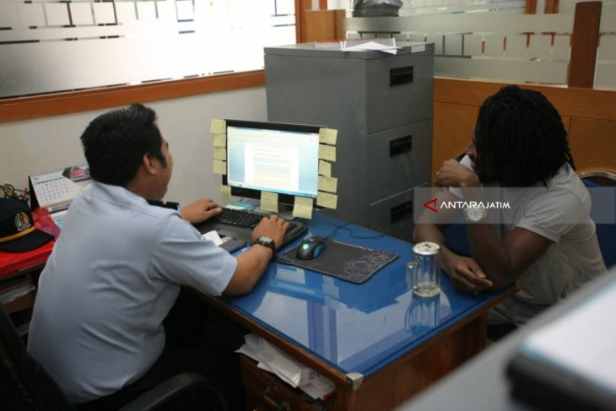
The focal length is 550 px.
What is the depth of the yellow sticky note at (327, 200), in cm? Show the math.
Endpoints: (316, 198), (337, 202)
Real size ≈ 7.8 cm
Apparent size = √((337 - 316)² + (202 - 198)²) = 21 px
Distance from the camera = focal length × real size / apparent size = 550 × 7.8 / 21 = 204.3 cm
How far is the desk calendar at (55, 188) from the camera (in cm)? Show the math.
Endpoints: (29, 192), (90, 178)
Real size ≈ 25.9 cm
Apparent size = √((90 - 29)² + (192 - 178)²) = 63 px
Distance from the camera = focal length × real size / apparent size = 550 × 25.9 / 63 = 226.1 cm
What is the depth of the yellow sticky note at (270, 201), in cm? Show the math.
Endpoints: (269, 191), (269, 212)
Real size ≈ 7.9 cm
Apparent size = 212 - 191 = 21 px
Distance from the camera = focal length × real size / apparent size = 550 × 7.9 / 21 = 206.9 cm
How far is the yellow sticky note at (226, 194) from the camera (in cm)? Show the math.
Endpoints: (222, 184), (225, 204)
Real size ≈ 8.2 cm
Apparent size = √((225 - 222)² + (204 - 184)²) = 20 px
Distance from the camera = focal length × real size / apparent size = 550 × 8.2 / 20 = 225.5 cm
